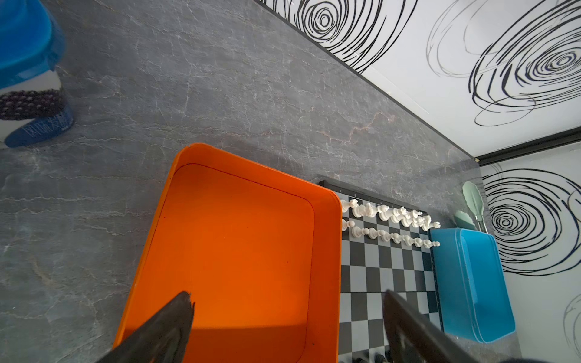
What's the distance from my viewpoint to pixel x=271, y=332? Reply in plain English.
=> Around 22.1 cm.
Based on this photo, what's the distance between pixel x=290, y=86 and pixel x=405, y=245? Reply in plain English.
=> Looks like 32.4 cm.
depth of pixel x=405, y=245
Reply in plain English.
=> Maybe 35.9 cm.
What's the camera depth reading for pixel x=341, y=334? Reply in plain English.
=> It's 25.1 cm away.
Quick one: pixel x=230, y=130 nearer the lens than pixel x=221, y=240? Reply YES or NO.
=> NO
